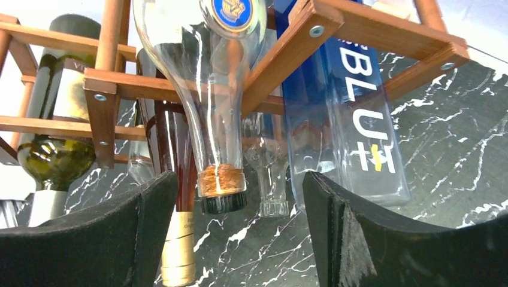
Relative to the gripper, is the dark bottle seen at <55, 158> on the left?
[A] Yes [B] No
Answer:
[A]
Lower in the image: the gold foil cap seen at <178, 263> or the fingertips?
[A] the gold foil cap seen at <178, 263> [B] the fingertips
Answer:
[A]
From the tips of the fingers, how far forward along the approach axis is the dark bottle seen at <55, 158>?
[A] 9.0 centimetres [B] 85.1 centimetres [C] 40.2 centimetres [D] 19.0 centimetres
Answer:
[A]
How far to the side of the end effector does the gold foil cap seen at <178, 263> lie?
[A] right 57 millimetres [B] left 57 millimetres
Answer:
[B]
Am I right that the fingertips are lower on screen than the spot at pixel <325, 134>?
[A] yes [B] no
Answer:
[A]
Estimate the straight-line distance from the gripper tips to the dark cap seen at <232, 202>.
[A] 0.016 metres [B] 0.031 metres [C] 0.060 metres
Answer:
[A]
